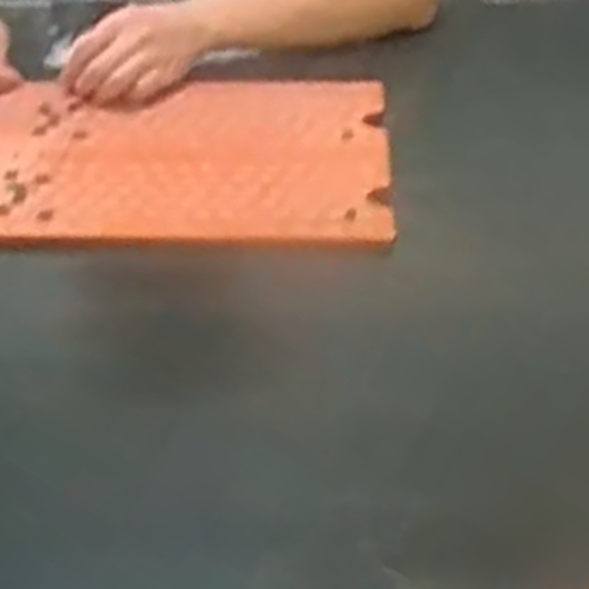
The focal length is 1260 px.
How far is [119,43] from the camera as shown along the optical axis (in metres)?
1.078

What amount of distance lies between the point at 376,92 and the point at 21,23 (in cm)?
53.1

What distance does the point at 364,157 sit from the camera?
0.973 metres

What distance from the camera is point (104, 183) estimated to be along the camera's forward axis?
0.955 m

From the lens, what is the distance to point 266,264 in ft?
2.769

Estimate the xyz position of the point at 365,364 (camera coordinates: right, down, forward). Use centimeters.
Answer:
(4.9, 4.9, 88.5)

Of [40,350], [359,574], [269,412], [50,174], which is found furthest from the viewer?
[50,174]

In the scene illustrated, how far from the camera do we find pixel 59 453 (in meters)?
0.788

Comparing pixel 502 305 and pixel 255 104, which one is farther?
pixel 255 104

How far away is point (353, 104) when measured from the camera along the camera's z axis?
3.499 ft

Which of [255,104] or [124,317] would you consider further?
[255,104]

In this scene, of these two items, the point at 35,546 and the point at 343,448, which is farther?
the point at 343,448

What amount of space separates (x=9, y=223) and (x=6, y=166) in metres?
0.082

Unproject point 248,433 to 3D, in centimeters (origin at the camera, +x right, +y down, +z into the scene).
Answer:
(-3.1, 9.4, 85.3)

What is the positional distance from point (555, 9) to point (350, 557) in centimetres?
89.5

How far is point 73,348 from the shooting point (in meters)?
0.787

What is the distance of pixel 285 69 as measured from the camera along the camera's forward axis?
119.5 cm

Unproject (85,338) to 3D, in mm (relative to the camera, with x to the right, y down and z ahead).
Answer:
(-132, 28, 791)

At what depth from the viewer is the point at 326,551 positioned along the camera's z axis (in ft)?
2.005

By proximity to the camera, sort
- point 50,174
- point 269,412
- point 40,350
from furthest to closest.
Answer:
point 50,174 → point 269,412 → point 40,350

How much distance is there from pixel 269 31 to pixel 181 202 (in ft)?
0.987

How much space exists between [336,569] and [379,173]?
16.57 inches

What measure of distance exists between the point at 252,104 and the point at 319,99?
0.058 metres
